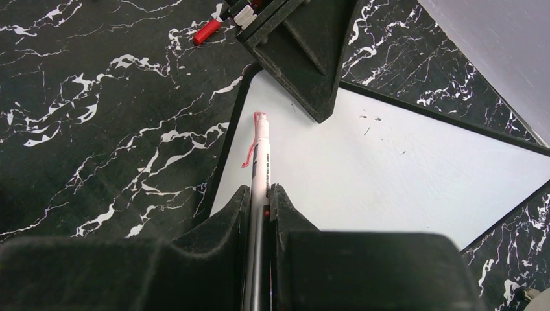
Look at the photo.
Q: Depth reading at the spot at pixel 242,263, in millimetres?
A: 100 millimeters.
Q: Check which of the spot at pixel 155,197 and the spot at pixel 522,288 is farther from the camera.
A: The spot at pixel 522,288.
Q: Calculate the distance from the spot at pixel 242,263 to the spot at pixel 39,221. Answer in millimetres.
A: 282 millimeters.
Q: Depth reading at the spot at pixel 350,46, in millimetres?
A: 448 millimeters.
